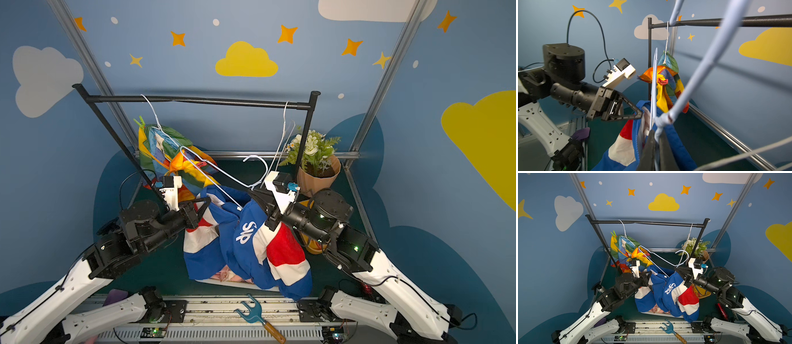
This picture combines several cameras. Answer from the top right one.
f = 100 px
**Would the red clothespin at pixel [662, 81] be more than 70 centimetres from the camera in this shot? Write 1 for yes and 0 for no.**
0

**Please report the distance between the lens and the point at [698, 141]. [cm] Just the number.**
63.1

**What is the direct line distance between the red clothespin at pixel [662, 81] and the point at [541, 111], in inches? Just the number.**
17.9

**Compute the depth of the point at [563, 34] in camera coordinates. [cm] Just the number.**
50.9

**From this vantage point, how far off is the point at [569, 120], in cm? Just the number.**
69.1

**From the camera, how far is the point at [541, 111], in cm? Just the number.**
36.3

